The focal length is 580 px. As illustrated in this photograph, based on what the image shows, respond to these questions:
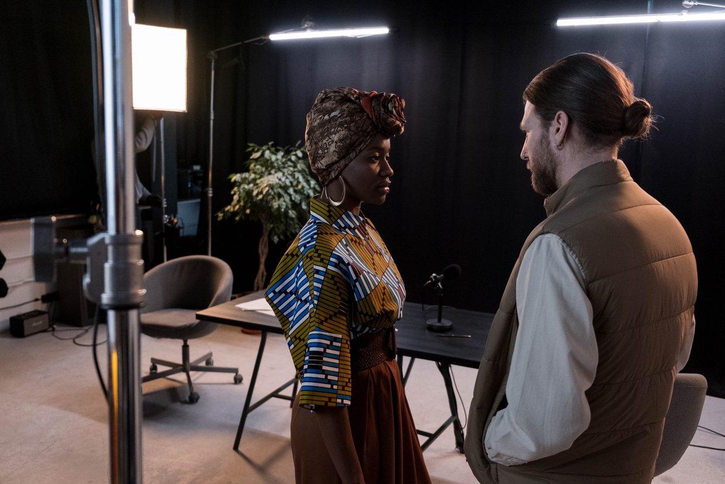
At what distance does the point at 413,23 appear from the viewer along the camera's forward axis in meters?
4.67

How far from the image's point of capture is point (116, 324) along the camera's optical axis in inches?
22.3

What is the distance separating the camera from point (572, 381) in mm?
1003

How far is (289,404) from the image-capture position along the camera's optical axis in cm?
357

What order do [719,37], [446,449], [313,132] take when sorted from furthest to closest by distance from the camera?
[719,37]
[446,449]
[313,132]

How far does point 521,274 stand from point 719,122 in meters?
3.45

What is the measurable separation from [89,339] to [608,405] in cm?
432

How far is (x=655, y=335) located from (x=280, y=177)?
3815mm

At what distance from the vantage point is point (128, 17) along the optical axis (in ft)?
1.82

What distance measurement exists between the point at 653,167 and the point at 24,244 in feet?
15.8

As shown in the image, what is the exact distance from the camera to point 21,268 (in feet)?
15.5

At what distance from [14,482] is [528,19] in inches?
166

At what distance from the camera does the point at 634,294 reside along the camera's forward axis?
1033 millimetres

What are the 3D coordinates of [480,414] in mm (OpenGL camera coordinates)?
(235, -345, -1161)

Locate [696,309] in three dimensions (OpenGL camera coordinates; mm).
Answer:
(2207, -445, -3844)

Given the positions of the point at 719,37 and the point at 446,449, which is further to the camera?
the point at 719,37

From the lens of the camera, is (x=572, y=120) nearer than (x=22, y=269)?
Yes

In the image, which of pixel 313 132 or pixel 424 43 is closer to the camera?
pixel 313 132

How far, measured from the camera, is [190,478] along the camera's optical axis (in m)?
2.68

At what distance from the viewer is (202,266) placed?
3.91 metres

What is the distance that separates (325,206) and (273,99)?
4196 millimetres

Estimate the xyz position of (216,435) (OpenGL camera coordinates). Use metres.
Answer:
(-0.78, -1.04, -3.12)

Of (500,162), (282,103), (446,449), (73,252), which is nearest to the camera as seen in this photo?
(73,252)
